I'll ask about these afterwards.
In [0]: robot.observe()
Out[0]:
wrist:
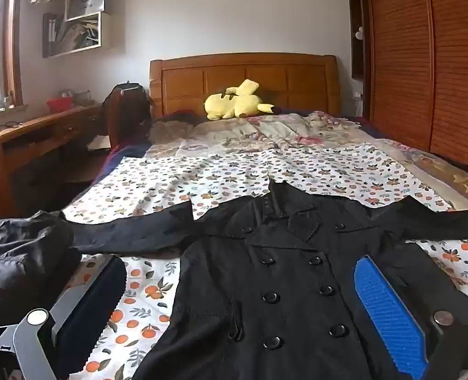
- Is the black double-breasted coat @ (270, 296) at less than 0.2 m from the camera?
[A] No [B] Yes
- [A] No
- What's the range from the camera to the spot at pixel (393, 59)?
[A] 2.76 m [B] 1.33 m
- [B] 1.33 m
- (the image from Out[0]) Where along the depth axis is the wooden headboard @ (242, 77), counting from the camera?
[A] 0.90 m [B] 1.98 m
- [B] 1.98 m
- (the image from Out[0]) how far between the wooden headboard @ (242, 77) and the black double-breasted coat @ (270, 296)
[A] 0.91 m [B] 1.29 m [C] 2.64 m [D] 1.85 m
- [D] 1.85 m
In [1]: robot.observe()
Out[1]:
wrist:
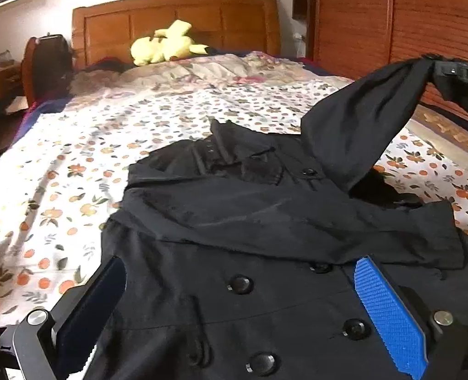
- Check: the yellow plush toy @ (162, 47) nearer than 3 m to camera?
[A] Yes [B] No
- [A] Yes
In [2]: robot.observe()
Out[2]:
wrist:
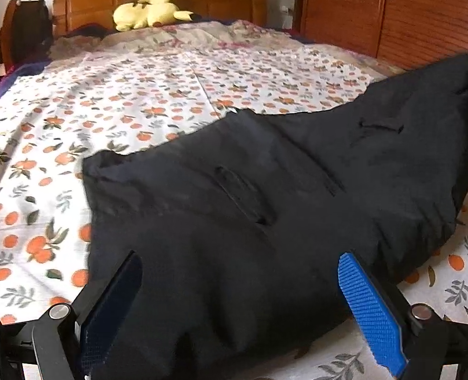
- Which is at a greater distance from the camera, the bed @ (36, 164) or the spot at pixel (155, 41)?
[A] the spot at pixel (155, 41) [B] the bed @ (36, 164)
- [A] the spot at pixel (155, 41)
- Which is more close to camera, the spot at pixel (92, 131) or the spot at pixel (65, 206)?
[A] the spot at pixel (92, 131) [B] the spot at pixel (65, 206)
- [B] the spot at pixel (65, 206)
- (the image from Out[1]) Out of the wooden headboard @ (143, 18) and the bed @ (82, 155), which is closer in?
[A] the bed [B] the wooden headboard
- [A] the bed
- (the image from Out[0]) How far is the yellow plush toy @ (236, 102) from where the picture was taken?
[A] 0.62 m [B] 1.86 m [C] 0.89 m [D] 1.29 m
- [B] 1.86 m
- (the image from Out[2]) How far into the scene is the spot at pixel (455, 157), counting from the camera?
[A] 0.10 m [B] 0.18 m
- [B] 0.18 m
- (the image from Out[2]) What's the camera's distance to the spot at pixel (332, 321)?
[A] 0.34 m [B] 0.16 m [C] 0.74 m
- [B] 0.16 m
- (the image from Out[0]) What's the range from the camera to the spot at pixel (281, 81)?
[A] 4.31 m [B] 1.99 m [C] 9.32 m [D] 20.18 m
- [B] 1.99 m
